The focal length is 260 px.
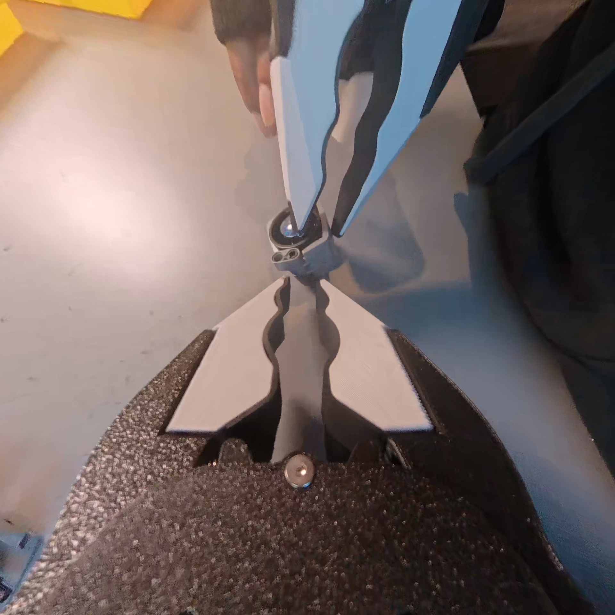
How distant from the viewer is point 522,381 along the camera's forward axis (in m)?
0.150

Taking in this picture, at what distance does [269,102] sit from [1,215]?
222mm

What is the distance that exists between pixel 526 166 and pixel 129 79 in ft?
1.049

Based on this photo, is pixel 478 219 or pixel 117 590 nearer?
pixel 117 590

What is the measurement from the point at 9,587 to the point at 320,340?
19.4 cm

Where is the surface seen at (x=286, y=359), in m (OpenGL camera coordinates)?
(-0.013, -0.032, -0.157)

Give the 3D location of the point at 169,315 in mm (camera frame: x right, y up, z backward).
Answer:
(-89, -5, -167)

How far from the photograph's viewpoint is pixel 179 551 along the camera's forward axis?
4.2cm

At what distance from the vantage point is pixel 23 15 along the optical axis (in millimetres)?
259

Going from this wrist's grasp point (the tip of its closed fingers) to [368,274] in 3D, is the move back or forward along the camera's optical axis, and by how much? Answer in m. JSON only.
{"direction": "forward", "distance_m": 0.020}

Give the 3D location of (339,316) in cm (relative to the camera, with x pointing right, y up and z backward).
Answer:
(1.3, -0.4, -10.4)

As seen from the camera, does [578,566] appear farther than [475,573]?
Yes

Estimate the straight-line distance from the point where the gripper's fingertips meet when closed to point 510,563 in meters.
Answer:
0.129

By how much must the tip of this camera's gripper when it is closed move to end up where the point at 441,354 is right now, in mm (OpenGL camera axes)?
(81, -43, -3)

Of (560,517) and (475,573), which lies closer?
(475,573)

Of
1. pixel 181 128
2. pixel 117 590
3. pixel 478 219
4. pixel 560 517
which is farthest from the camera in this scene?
pixel 181 128

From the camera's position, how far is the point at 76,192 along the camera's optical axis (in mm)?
196

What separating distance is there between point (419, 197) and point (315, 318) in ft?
0.391

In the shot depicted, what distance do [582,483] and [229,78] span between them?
376mm

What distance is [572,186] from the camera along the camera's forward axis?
118 mm

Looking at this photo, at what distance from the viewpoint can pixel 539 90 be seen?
0.483ft

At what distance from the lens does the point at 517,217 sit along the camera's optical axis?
150 mm

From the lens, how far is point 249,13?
10.3cm

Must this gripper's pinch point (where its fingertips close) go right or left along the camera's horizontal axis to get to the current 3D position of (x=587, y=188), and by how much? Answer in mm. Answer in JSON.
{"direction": "right", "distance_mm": 123}

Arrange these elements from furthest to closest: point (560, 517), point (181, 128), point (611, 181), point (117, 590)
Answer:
point (181, 128), point (560, 517), point (611, 181), point (117, 590)

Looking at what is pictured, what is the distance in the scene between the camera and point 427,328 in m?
0.161
